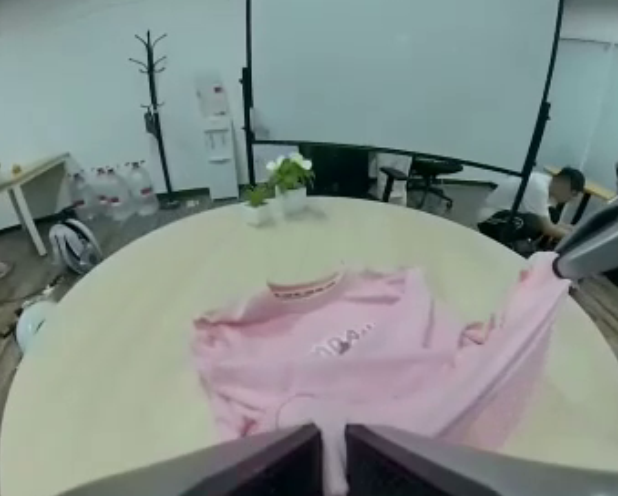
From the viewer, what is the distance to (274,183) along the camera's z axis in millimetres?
672

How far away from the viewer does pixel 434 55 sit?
34.55 inches

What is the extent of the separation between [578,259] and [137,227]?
2913 millimetres

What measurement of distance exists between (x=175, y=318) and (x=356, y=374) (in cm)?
28.2

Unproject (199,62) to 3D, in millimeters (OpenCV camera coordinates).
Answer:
(-1048, -1792, 2383)

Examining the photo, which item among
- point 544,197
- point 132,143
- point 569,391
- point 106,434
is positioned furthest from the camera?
point 132,143

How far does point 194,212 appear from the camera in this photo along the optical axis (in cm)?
266.1

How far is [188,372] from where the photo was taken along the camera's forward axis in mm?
297

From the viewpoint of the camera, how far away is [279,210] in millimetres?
720

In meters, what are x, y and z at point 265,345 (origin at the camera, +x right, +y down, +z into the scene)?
(-0.056, 0.121, 0.330)

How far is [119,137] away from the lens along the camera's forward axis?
2.51 meters

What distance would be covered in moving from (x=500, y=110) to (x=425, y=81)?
312mm

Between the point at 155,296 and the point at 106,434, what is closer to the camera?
the point at 106,434

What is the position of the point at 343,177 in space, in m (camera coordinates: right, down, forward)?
(0.215, -0.448, 1.736)

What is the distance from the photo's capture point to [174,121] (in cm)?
256.9

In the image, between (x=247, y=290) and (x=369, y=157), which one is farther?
(x=369, y=157)

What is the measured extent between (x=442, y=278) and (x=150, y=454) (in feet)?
1.68

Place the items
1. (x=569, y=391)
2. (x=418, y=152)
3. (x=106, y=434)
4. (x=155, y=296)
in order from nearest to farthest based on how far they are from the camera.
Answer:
(x=106, y=434) < (x=569, y=391) < (x=155, y=296) < (x=418, y=152)

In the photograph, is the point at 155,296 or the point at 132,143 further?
the point at 132,143

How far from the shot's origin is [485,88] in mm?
879

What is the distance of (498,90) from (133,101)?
9.783ft

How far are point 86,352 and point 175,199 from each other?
2.91m

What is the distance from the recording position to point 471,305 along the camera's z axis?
0.41 m
